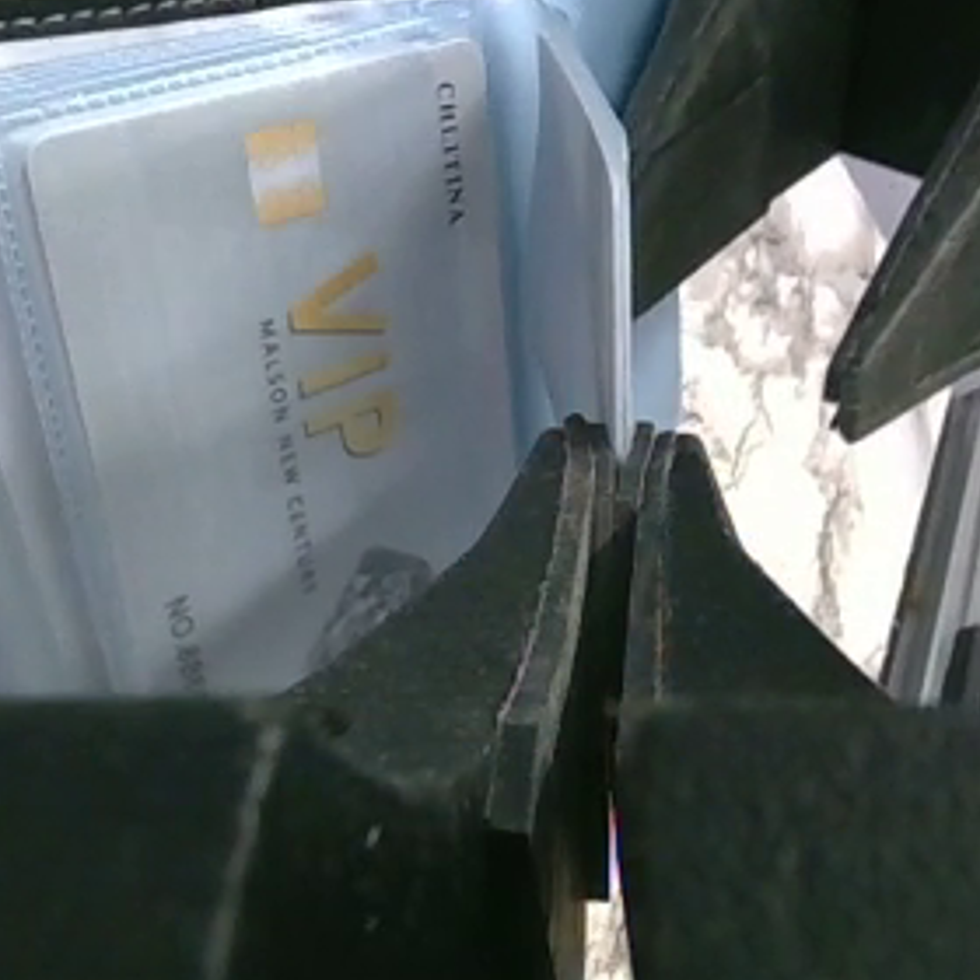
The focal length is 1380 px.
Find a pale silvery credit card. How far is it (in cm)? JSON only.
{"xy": [271, 246], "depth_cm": 15.3}
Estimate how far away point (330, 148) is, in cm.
15.4
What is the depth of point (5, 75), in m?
0.13
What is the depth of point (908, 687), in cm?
49.5
